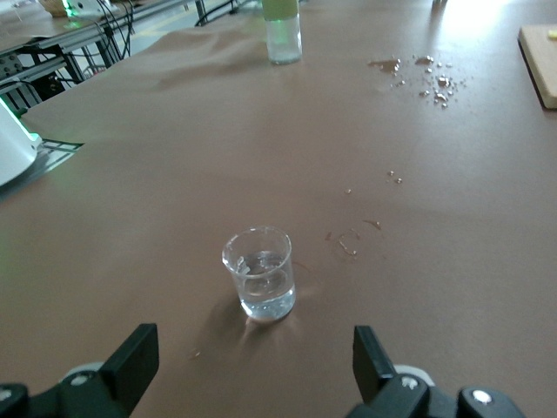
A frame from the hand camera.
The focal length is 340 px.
Of point (202, 185) and point (312, 328), which is a longer way from the camera? -> Point (202, 185) is further away.
Is point (542, 76) farther from the camera than point (414, 160)? -> yes
I want to know how far point (455, 97) is from the camera. Round it. -> Close to 51 centimeters.
Tell me the distance between the camera and point (176, 65). Round it. -> The depth is 78 centimeters.
Point (64, 392): less than 4 centimeters from camera? -> no
Please give distance of point (64, 392) from point (542, 76). Round it. -> Looks like 64 centimeters.
